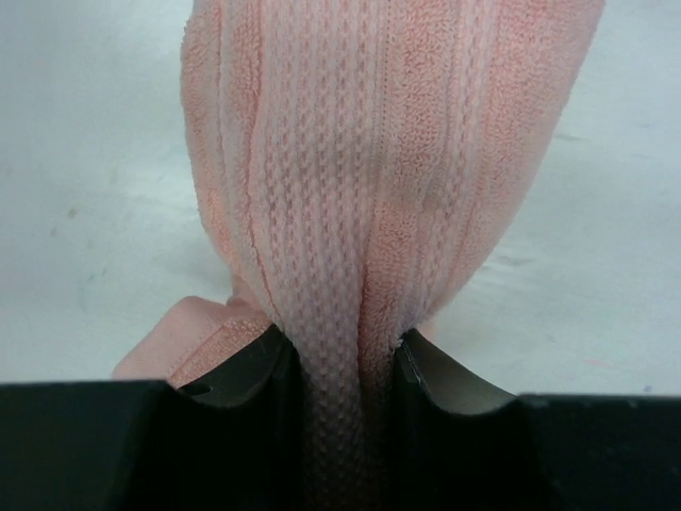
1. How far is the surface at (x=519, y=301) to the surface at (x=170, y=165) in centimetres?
17.7 centimeters
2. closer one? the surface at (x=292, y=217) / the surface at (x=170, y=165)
the surface at (x=292, y=217)
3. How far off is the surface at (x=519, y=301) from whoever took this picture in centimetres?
20.4 centimeters
